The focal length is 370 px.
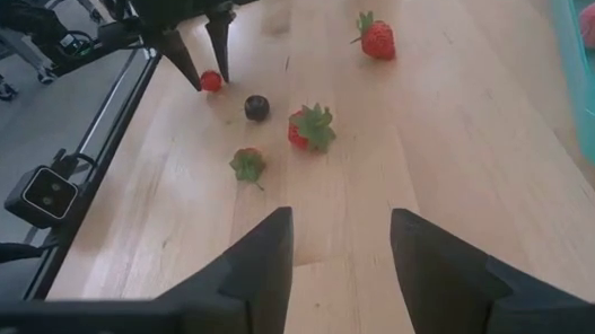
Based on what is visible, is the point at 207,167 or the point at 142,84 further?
the point at 142,84

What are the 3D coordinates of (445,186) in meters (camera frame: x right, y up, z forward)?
(0.095, -0.013, 0.231)

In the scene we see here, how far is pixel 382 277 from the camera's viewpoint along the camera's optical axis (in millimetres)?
210

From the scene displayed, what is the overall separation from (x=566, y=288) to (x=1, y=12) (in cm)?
85.6

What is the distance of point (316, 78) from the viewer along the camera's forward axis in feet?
1.218

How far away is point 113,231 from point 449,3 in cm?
39.5

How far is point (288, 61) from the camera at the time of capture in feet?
1.369

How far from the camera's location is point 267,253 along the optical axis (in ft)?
0.245

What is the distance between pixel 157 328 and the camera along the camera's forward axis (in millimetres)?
36

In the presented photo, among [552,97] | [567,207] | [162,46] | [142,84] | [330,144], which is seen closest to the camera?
[567,207]

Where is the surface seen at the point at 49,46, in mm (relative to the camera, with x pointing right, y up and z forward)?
(-471, 229, 709)

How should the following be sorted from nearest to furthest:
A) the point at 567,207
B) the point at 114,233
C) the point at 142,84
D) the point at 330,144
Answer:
the point at 567,207, the point at 330,144, the point at 114,233, the point at 142,84

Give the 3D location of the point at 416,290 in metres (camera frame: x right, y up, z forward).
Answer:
(0.028, -0.029, 0.086)

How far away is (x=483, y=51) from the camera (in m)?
0.296

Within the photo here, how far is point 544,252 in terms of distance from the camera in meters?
0.182

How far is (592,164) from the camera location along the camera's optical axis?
0.200m

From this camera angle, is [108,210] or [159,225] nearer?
[159,225]

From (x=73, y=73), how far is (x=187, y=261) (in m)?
0.631

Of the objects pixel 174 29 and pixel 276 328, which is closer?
pixel 276 328

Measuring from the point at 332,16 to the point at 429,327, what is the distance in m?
0.427

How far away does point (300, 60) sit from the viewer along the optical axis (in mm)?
407

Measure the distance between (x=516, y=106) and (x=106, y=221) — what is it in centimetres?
36.9

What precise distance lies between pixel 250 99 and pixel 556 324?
0.336 m
